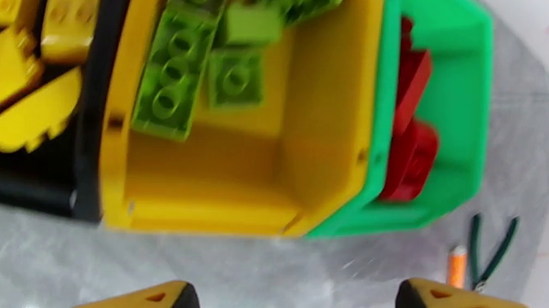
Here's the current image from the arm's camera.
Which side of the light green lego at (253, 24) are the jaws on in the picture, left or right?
right
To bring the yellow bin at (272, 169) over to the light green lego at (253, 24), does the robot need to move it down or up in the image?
up
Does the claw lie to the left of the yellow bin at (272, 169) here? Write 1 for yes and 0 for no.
0
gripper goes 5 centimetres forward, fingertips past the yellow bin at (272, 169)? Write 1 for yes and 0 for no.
0
